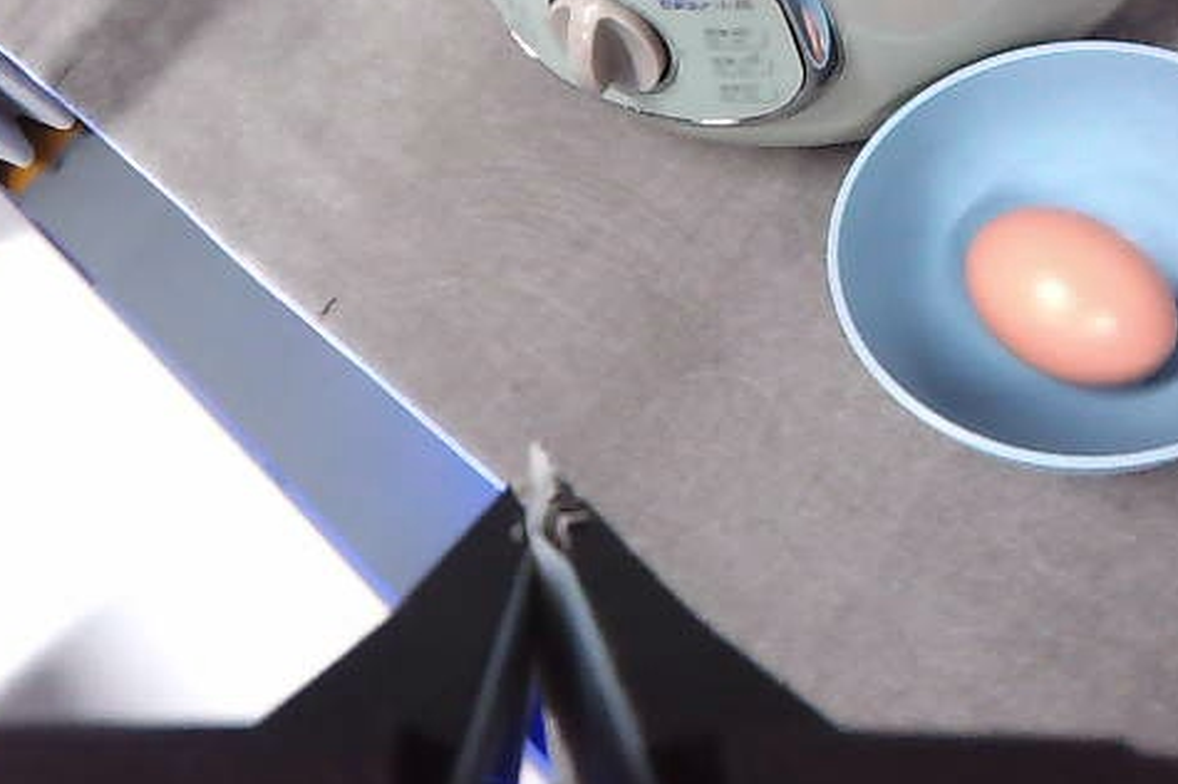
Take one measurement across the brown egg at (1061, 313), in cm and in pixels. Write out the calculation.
True span ≈ 4.1 cm
Opposite edges: (1031, 362), (1112, 232)
Apparent span = √((1112 − 1031)² + (362 − 232)²) = 153 px
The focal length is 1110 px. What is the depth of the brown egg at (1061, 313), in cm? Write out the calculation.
Distance from the camera = focal length × true span ÷ apparent span = 1110 × 4.1 ÷ 153 = 29.7 cm
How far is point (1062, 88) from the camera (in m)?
0.318
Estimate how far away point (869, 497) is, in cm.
33.3
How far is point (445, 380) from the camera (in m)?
0.402
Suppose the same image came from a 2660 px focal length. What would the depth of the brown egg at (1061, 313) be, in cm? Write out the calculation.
Distance from the camera = focal length × true span ÷ apparent span = 2660 × 4.1 ÷ 153 = 71.3 cm
